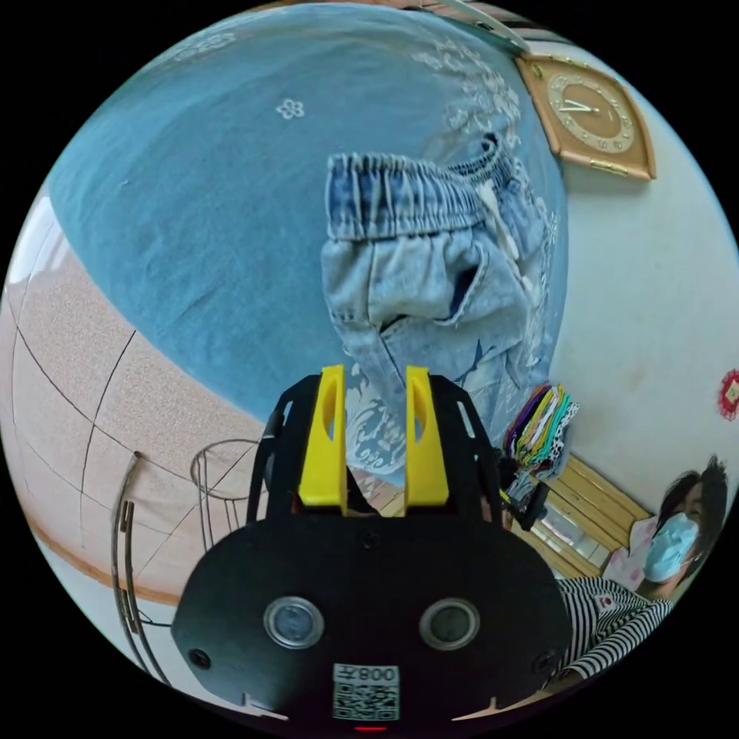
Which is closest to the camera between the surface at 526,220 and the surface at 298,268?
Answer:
The surface at 298,268.
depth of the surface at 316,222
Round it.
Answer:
Roughly 0.19 m.
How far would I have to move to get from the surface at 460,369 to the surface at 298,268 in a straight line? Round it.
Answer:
Roughly 0.36 m.
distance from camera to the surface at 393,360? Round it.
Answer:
Roughly 0.31 m.
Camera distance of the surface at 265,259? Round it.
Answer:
Roughly 0.18 m.
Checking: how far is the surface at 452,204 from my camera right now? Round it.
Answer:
Roughly 0.16 m.
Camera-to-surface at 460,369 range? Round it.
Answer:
Roughly 0.43 m.
